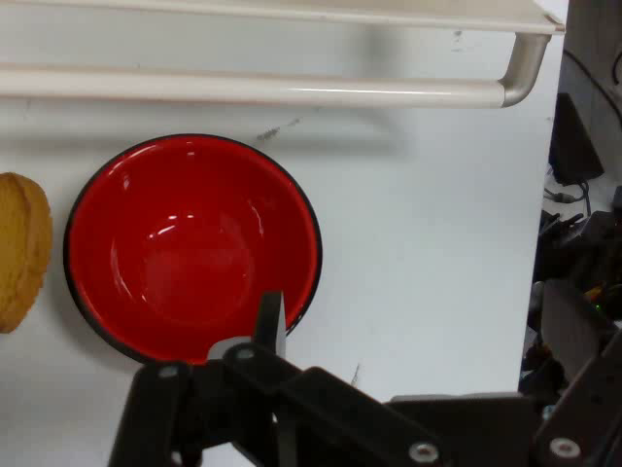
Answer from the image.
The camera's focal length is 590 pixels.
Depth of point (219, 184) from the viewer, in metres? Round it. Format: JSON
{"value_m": 0.40}

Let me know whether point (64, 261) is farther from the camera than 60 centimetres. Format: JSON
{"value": false}

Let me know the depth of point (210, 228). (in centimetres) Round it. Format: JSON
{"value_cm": 41}

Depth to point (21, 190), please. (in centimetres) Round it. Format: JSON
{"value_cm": 32}

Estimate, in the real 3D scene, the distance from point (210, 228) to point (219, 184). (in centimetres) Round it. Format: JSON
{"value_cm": 3}

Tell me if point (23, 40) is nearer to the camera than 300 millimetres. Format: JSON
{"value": false}

